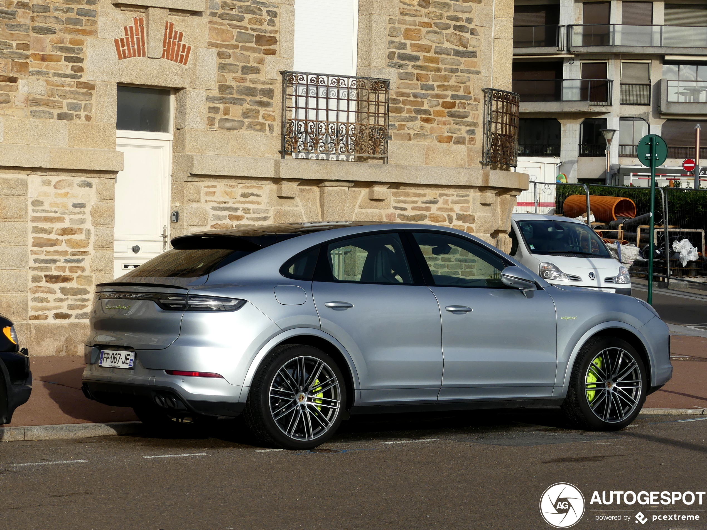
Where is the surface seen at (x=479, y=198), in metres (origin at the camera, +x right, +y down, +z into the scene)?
(2.01, -1.06, 15.22)

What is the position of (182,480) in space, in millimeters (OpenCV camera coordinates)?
(-1025, 1290, 5727)

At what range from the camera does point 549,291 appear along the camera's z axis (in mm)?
7734

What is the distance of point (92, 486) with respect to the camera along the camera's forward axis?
18.2 feet

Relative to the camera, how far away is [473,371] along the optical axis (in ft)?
24.0

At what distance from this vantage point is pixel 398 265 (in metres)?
7.28

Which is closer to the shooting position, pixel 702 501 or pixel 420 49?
pixel 702 501

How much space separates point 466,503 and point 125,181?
28.6 feet

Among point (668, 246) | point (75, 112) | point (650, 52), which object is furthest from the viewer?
point (650, 52)

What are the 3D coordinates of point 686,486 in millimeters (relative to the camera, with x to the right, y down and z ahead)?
(2025, 1349, 5820)

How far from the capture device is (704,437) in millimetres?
7727

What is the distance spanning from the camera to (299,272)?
6824mm

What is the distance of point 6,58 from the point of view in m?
11.7

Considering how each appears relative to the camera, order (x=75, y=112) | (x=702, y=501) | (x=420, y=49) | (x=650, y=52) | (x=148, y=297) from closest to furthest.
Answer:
(x=702, y=501) < (x=148, y=297) < (x=75, y=112) < (x=420, y=49) < (x=650, y=52)

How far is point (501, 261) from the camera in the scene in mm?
7688

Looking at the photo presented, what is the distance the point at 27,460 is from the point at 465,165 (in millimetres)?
9921

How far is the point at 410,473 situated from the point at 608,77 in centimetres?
5156

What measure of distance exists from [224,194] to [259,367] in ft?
23.2

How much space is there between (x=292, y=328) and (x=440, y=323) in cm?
120

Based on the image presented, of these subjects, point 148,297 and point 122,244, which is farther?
point 122,244

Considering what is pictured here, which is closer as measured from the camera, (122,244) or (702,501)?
(702,501)

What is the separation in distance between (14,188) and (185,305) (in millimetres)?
6289

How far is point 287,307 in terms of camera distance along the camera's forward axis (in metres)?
6.58
